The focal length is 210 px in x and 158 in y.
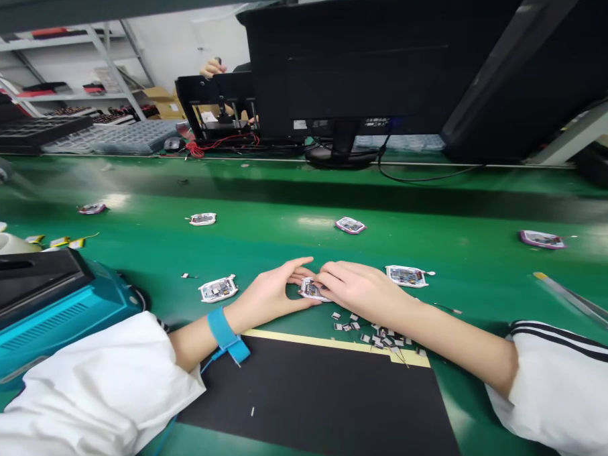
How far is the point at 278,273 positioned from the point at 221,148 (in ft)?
1.900

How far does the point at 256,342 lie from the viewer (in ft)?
0.753

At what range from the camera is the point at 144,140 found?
63.6 centimetres

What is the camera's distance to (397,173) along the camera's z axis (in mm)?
612

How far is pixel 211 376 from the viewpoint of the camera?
202 millimetres

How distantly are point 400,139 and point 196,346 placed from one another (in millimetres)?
795

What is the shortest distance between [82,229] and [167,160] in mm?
395

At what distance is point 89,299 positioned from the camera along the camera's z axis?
0.182 m

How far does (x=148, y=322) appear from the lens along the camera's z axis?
18.8 centimetres

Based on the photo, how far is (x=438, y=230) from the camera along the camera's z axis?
419mm

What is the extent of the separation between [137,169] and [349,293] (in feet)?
2.715

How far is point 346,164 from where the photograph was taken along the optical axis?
634 millimetres

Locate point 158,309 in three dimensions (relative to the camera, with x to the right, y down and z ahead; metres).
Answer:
(-0.199, 0.148, 0.251)

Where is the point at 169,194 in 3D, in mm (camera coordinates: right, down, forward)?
(-487, -165, 693)

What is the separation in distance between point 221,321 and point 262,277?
0.077m

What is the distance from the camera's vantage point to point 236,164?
60.5cm

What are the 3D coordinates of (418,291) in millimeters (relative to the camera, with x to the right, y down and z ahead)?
(152, 115, 307)
